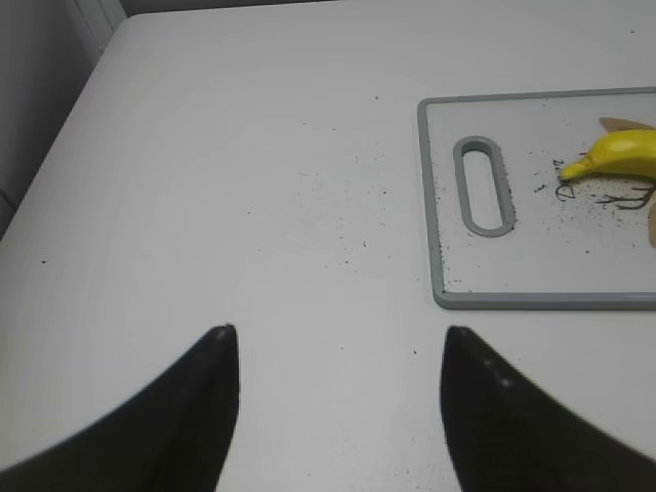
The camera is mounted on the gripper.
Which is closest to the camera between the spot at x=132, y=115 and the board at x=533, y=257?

Closer: the board at x=533, y=257

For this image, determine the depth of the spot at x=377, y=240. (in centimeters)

40.4 centimeters from the camera.

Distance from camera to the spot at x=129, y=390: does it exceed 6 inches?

Yes

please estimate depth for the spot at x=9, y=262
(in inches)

It's 16.9 inches away.

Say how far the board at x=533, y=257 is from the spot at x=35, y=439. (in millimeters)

Roughly 367 millimeters.

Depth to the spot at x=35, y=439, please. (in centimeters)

I'd say 33.5 centimeters.

